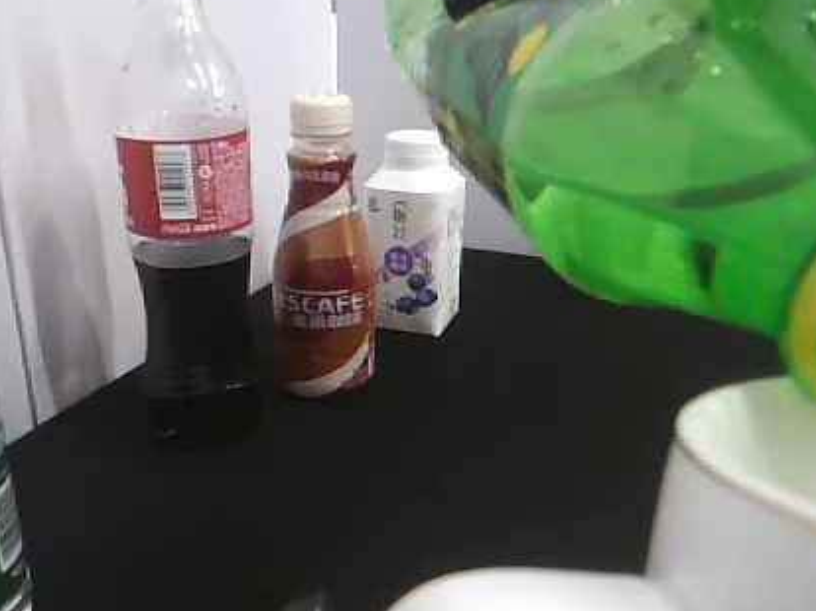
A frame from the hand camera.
- Suppose the dark cola bottle at column 186, row 205 and the brown coffee bottle at column 324, row 255 swapped positions. From the camera's view, which side of the dark cola bottle at column 186, row 205 would the brown coffee bottle at column 324, row 255 sit on, right or left?
- left
- Turning the photo upside down by flipping it top to bottom, on which side would the dark cola bottle at column 186, row 205 appear, left or right?
- left
